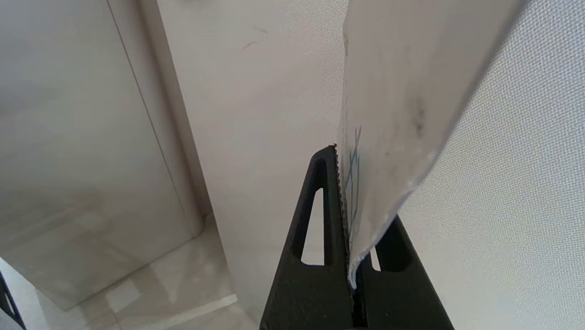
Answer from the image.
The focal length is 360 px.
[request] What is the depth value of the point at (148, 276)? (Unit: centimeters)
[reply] ~107 centimeters
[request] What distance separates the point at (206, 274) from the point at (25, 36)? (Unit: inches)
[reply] ~29 inches
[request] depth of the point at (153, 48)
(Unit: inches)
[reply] ~31 inches
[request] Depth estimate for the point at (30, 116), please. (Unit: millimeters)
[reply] ~687 millimeters
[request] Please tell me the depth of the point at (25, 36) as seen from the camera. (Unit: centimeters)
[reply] ~62 centimeters
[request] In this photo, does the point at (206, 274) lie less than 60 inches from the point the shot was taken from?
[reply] yes
